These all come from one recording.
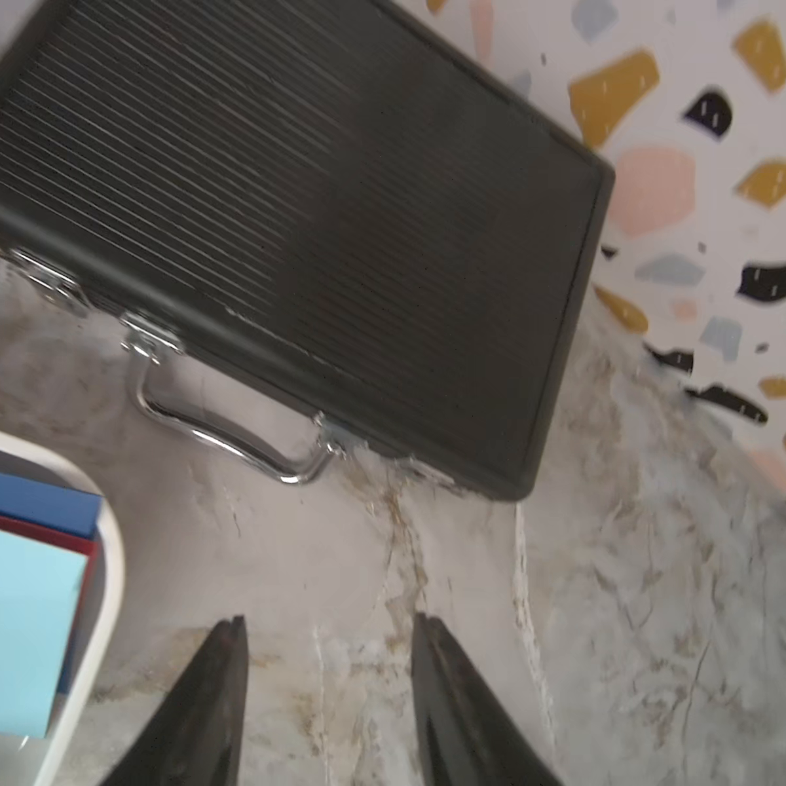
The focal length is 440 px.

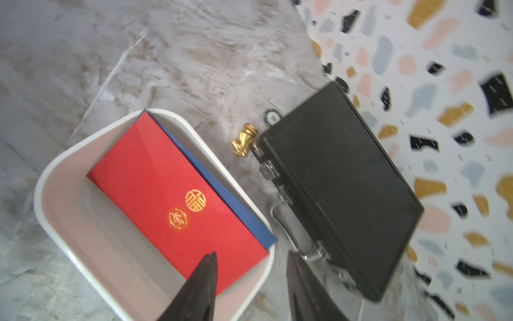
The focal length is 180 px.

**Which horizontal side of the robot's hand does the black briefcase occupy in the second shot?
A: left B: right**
B

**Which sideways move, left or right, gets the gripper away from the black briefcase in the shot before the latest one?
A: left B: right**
B

